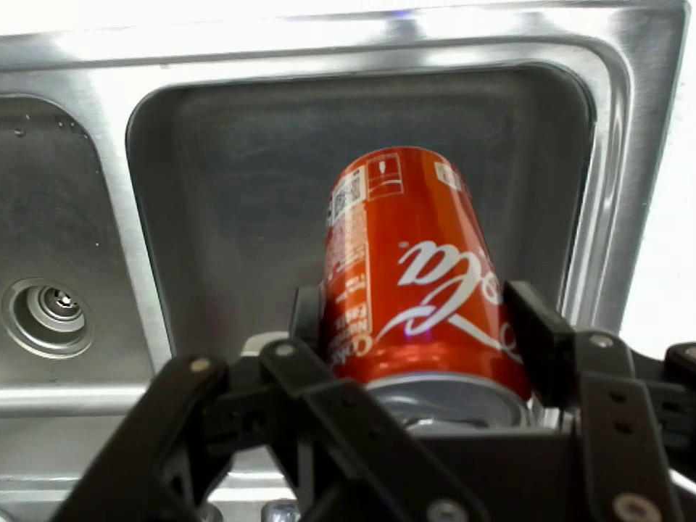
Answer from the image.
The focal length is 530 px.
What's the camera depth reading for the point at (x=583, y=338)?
5 in
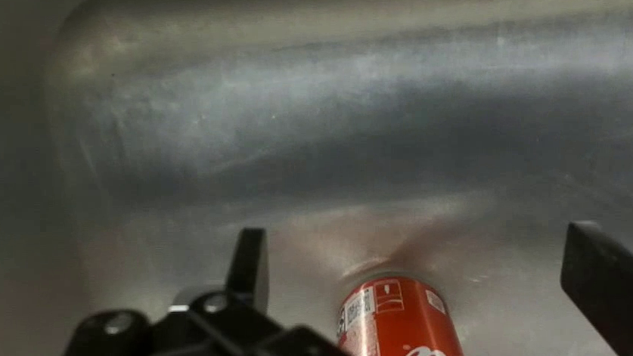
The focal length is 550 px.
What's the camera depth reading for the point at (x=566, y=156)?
9 in
